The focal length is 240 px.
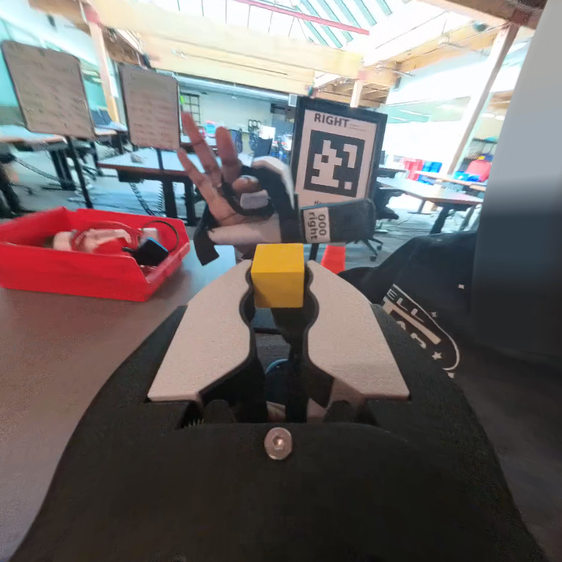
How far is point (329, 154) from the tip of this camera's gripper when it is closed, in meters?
0.59

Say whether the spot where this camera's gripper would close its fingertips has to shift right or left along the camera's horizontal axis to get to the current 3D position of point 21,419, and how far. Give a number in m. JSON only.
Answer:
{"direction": "left", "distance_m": 0.282}

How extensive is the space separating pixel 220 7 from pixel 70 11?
2764 millimetres

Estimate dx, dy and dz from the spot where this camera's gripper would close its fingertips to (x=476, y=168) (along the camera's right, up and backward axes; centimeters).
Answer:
(325.3, 187.1, -378.7)

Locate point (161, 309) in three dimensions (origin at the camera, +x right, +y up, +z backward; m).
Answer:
(-0.220, -0.053, -0.434)

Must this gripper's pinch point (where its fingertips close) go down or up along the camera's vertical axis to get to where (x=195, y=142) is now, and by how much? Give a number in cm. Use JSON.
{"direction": "up", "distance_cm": 11.6}

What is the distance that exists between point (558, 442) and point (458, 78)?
674.9cm

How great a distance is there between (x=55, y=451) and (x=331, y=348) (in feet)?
1.07

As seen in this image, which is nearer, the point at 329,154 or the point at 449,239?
the point at 449,239

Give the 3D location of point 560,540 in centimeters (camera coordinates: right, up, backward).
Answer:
(17.4, -16.2, -14.7)

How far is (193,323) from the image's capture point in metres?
0.08

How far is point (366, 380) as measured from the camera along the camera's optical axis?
6.6 centimetres

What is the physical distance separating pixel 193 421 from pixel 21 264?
0.53 m

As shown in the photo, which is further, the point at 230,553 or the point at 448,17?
the point at 448,17

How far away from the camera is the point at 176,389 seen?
0.06 metres

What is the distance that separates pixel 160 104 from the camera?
3.876 ft

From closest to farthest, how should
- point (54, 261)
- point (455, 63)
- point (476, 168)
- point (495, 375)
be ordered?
point (495, 375) < point (54, 261) < point (476, 168) < point (455, 63)

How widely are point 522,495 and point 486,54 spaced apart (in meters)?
6.71

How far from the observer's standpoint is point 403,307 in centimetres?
30.3

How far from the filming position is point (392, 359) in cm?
7.2

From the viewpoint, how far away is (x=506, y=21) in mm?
3460

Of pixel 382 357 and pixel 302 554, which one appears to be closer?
pixel 302 554

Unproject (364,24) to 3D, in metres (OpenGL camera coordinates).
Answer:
(1.741, 5.345, -4.913)

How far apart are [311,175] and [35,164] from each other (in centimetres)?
556.3

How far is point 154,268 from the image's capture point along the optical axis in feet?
1.63

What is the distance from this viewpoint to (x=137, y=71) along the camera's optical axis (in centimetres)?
108.1

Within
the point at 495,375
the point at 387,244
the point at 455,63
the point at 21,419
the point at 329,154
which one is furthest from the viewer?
the point at 455,63
